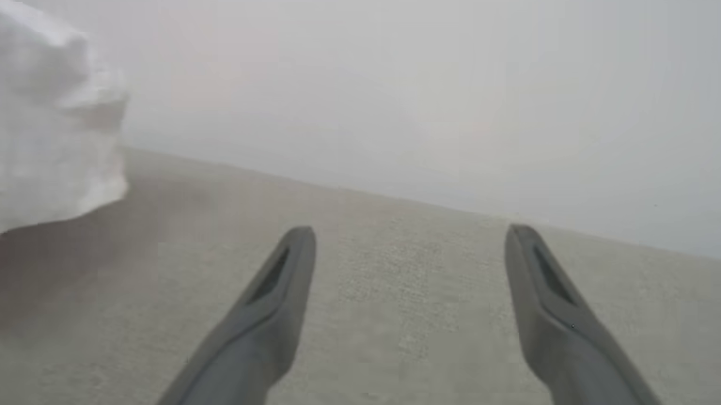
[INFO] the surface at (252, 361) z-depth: 0.083 meters.
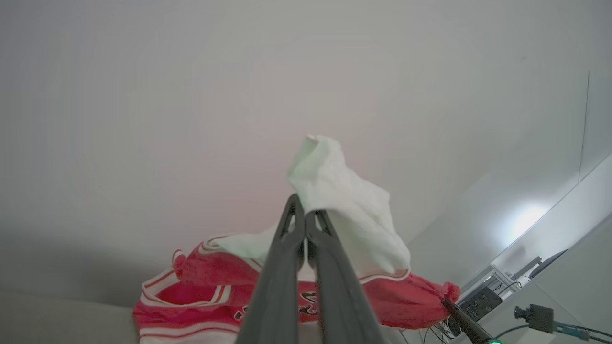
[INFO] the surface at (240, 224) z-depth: 0.370 meters.
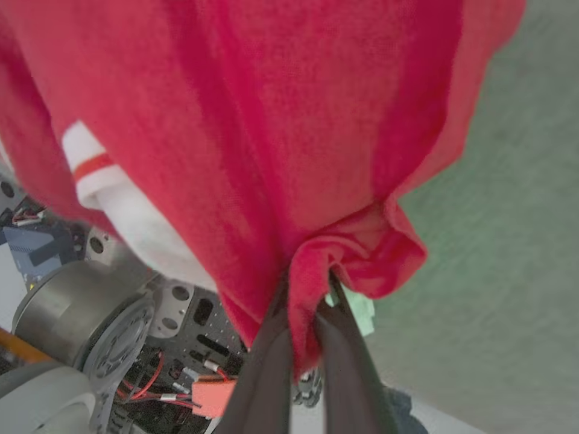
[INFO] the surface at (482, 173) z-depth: 0.105 meters.
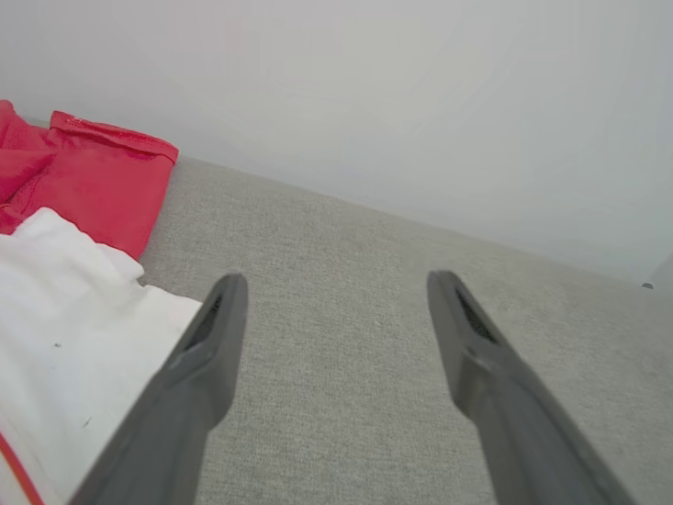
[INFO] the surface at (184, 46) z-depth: 0.488 meters.
